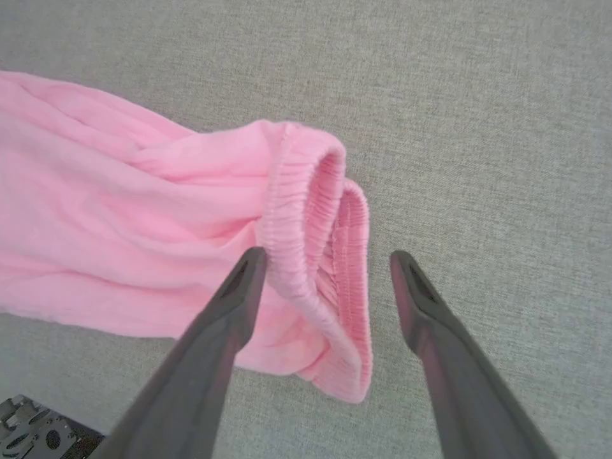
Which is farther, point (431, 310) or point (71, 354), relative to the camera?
point (71, 354)

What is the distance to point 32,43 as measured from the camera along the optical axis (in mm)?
213

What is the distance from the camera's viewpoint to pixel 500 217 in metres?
0.14

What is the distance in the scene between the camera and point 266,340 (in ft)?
0.52

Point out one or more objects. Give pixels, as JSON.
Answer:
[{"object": "gathered waistband", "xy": [302, 211]}]

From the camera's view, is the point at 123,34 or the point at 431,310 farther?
the point at 123,34

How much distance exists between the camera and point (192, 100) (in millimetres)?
178

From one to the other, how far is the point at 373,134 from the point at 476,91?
5.4 cm

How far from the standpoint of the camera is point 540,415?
0.439 ft

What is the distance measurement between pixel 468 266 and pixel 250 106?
0.14 meters

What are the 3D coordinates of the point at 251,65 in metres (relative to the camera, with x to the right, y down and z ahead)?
(-0.030, -0.091, 0.174)

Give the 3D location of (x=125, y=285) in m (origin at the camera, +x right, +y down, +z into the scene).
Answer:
(-0.105, 0.032, 0.184)

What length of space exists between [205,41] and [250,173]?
0.09 meters

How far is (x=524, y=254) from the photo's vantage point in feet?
0.46

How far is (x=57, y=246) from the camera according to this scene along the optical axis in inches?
7.37

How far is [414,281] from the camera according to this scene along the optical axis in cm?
9.5

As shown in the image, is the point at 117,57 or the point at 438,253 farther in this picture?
the point at 117,57

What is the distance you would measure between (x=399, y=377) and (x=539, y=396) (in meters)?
0.06
